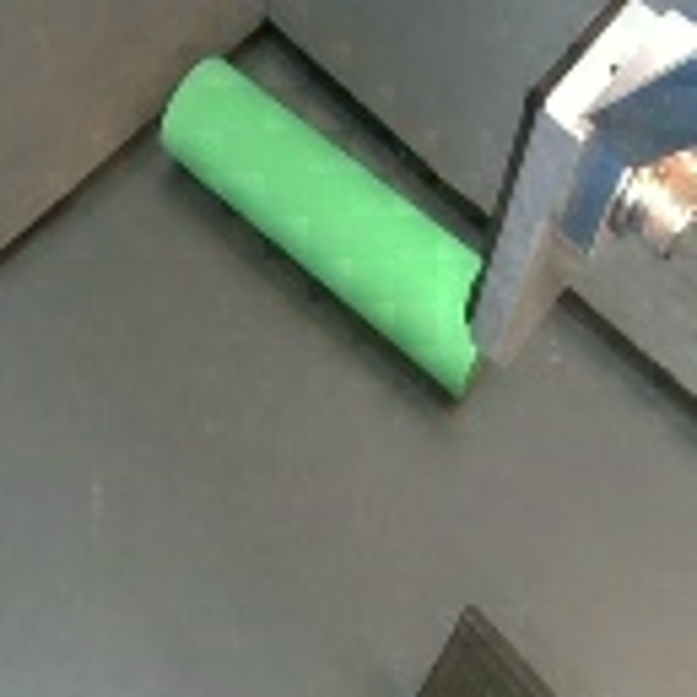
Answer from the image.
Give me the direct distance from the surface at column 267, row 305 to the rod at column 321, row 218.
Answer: Close to 3.6 cm.
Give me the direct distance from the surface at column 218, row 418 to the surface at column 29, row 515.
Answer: Close to 7.3 cm.
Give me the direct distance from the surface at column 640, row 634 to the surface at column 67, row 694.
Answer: Close to 19.1 cm.
